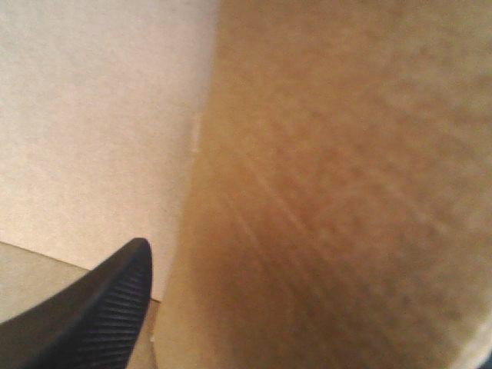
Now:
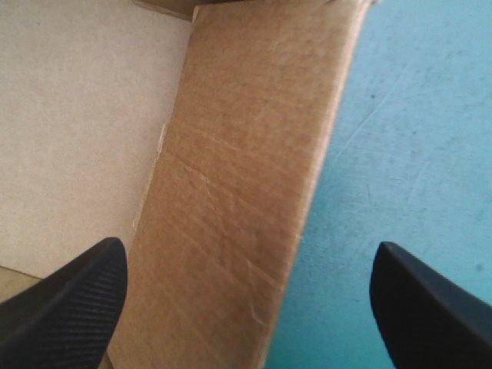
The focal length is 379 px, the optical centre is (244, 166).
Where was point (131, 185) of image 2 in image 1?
[158, 170]
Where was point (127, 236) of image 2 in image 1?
[153, 229]
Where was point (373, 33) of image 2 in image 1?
out of view
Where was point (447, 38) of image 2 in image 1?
out of view
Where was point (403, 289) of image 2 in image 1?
on the gripper
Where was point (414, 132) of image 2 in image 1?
out of view
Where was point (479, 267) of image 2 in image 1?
out of view
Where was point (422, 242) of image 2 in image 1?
out of view
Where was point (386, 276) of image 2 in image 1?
on the gripper
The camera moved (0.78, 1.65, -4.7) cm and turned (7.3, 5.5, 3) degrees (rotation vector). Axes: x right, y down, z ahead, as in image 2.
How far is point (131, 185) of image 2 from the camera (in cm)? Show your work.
In image 1: (158, 170)
Lens distortion: small
With the camera's turn undone = (158, 170) rotated by (-7.3, -5.5, -3) degrees = (119, 225)
Disparity in y = 225 − 185 = 40 px
Pixels from centre = 225 − 166 = 59 px
Depth = (focal length × move down − pixels from centre × move ahead) / disparity = (379 × 1.65 − 59 × (-4.7)) / 40 = (625.35 − (-277.3)) / 40 = 902.65 / 40 = 22.6 cm
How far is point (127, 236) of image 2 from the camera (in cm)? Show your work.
In image 1: (153, 229)
Lens distortion: small
With the camera's turn undone = (153, 229) rotated by (-7.3, -5.5, -3) degrees = (115, 289)
Disparity in y = 289 − 236 = 53 px
Pixels from centre = 289 − 166 = 123 px
Depth = (focal length × move down − pixels from centre × move ahead) / disparity = (379 × 1.65 − 123 × (-4.7)) / 53 = (625.35 − (-578.1)) / 53 = 1203.45 / 53 = 22.7 cm
